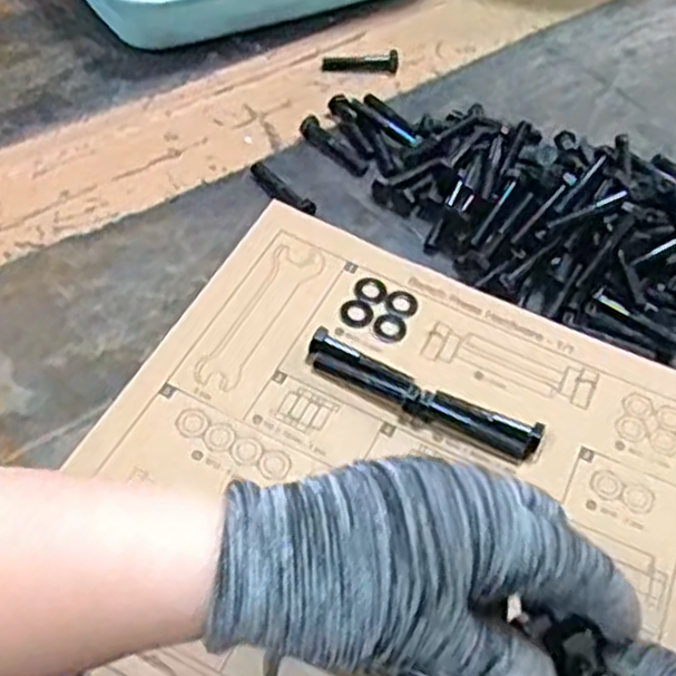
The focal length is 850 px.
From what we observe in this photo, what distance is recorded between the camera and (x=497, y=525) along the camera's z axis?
0.246 meters

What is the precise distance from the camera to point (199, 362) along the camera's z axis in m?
0.463

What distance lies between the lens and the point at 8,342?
491 mm

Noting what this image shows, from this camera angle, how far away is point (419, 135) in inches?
24.34

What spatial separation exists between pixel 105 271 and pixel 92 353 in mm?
65

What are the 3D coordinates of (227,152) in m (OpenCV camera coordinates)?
(-0.080, -0.135, 0.617)

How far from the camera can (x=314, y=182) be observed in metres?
0.606

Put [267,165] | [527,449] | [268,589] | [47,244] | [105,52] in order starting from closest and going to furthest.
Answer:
1. [268,589]
2. [527,449]
3. [47,244]
4. [267,165]
5. [105,52]

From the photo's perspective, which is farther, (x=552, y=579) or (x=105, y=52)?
(x=105, y=52)

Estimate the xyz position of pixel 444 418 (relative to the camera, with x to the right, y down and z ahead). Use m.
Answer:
(0.057, 0.043, 0.451)

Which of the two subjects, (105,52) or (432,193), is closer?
(432,193)

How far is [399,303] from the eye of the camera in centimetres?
50.7

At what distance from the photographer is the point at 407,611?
239 mm

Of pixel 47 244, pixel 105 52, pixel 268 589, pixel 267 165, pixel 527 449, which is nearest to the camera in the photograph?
pixel 268 589

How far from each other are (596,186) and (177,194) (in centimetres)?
27.8

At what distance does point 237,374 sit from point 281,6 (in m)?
0.372

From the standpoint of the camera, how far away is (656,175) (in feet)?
1.873

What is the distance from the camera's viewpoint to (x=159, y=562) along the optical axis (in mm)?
233

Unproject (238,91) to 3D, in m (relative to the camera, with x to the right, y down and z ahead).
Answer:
(-0.077, -0.191, 0.660)

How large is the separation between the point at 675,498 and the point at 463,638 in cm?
23.4

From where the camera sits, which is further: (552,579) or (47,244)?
(47,244)

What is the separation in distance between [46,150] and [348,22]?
29.1 cm

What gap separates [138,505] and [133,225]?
1.139ft
